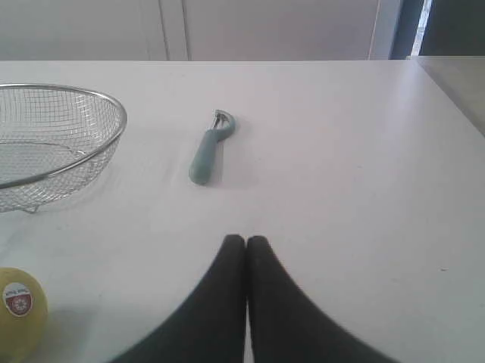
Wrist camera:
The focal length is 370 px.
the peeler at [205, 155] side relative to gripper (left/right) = left
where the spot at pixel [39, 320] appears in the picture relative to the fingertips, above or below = below
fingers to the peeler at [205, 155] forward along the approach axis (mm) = 310
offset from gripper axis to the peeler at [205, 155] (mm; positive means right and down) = (-40, 67)
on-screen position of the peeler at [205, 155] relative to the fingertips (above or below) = above
